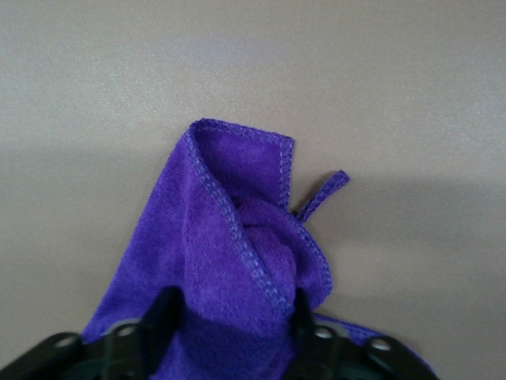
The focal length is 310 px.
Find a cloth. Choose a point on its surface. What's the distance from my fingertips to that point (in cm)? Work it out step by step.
Where the fingertips would meet: pixel (234, 302), depth ≈ 16.4 cm
Cloth: pixel (217, 233), depth ≈ 12.4 cm
Forward = object depth - fingertip depth = 12.4 - 16.4 = -4.0 cm
Right of the fingertips ≈ -0.5 cm
Down from the fingertips ≈ -4.3 cm
Total distance = sqrt(forward^2 + right^2 + down^2) = sqrt((-4.0)^2 + (-0.5)^2 + (-4.3)^2) = 5.9 cm
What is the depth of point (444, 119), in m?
0.143
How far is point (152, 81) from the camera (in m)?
0.152
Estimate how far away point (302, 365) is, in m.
0.090
